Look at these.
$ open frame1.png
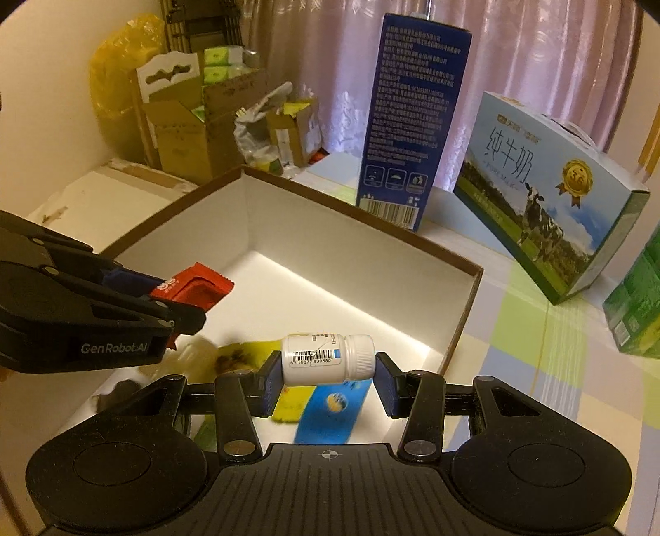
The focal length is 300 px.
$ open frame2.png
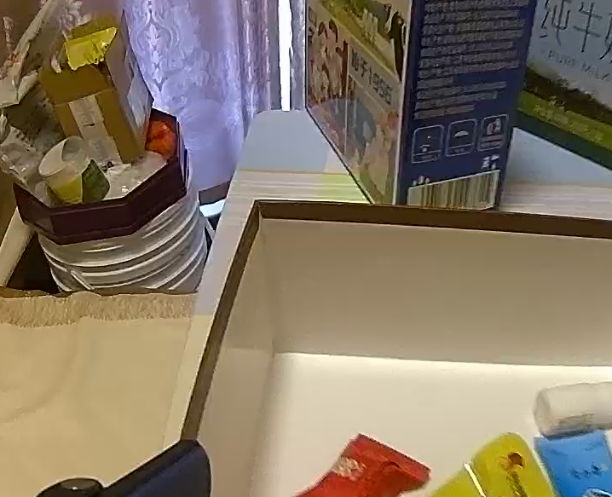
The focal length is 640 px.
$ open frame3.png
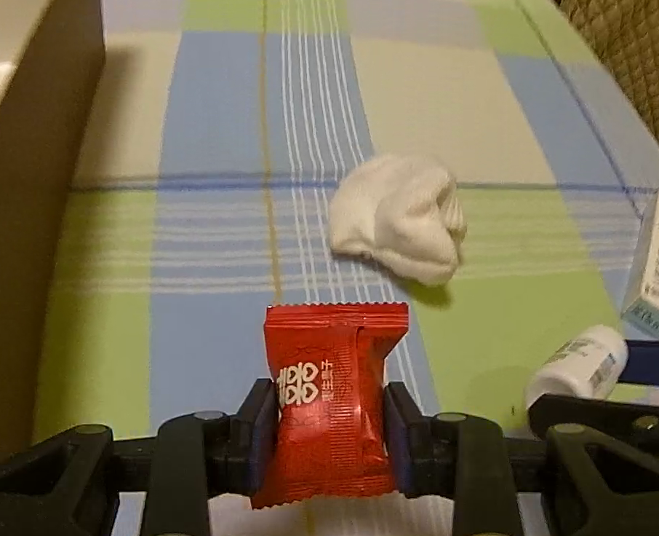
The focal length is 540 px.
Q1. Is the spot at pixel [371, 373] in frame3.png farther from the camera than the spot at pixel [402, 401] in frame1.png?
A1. Yes.

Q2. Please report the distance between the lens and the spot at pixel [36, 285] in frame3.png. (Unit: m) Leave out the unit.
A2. 0.249

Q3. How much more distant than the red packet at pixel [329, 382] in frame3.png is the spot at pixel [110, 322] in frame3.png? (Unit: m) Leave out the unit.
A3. 0.126

